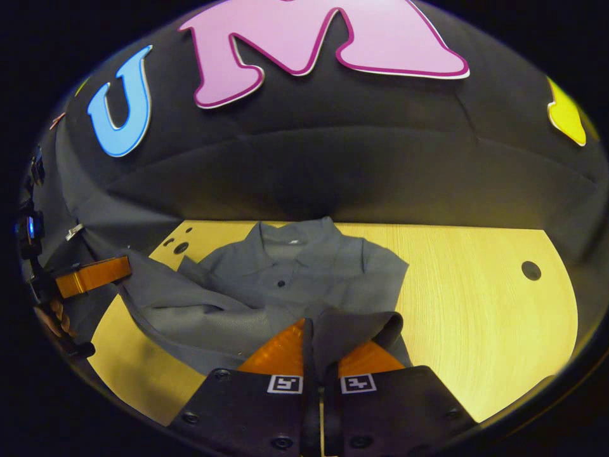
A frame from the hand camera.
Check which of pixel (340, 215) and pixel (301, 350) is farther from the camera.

pixel (340, 215)

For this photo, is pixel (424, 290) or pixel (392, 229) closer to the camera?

pixel (424, 290)

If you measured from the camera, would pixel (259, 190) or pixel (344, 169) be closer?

pixel (344, 169)

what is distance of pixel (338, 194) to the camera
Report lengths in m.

approx. 0.360 metres

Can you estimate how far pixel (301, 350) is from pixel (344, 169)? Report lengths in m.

approx. 0.285 metres

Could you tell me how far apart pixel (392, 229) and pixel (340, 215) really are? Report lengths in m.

approx. 0.113 metres

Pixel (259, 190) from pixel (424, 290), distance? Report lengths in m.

approx. 0.359 metres

